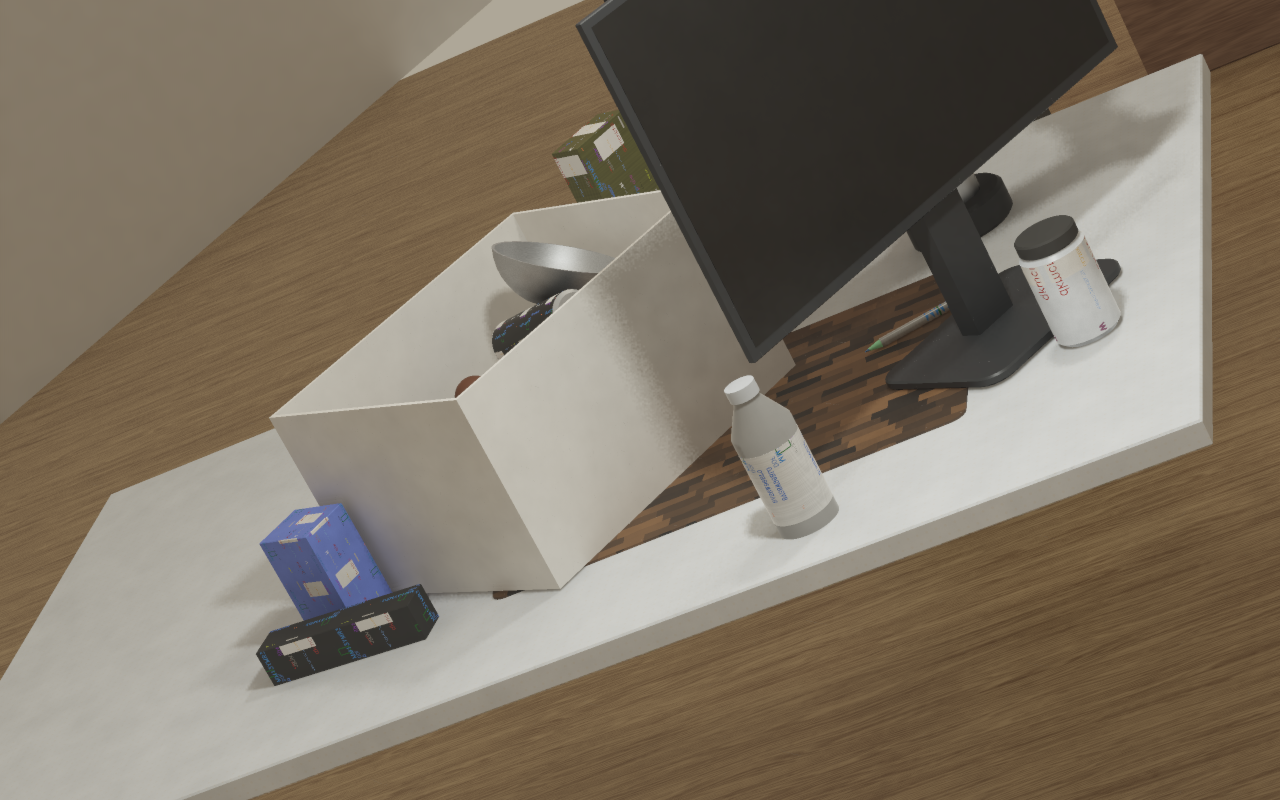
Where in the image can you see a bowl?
[545,267]

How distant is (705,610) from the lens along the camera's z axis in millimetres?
3331

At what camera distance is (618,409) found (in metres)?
3.578

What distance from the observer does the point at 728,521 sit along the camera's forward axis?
11.393 feet

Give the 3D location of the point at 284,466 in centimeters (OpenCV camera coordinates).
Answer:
(-41.6, 7.8, 423.7)

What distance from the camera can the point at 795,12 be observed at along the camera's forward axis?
3.400 meters

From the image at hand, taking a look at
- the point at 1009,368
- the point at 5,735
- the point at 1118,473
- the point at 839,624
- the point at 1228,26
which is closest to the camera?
the point at 1118,473

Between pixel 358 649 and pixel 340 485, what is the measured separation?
0.173 metres

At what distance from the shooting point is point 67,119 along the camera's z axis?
25.472 ft

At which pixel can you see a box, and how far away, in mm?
[323, 561], 3631 mm

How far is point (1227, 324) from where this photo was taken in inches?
198.98

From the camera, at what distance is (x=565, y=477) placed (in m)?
3.526

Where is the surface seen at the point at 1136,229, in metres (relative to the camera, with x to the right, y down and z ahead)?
(0.500, -0.172, 3.644)

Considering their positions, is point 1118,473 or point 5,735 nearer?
point 1118,473

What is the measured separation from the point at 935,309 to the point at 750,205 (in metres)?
0.381

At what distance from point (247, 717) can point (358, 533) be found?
219 millimetres

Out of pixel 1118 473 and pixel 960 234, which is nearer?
pixel 1118 473

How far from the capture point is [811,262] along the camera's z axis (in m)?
3.407

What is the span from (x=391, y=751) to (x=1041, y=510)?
39.22 inches
